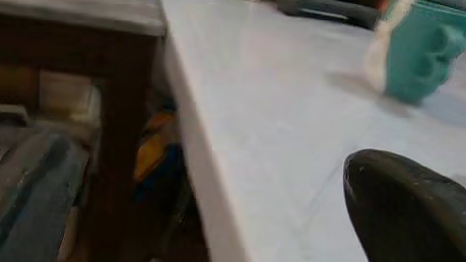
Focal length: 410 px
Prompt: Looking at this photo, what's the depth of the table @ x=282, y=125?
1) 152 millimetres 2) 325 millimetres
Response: 2

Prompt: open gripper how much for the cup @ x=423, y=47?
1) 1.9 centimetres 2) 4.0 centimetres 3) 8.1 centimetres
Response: 3

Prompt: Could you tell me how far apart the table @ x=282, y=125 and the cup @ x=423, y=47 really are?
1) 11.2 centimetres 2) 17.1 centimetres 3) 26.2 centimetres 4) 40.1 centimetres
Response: 2

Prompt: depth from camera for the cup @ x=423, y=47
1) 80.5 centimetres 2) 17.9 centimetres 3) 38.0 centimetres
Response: 3

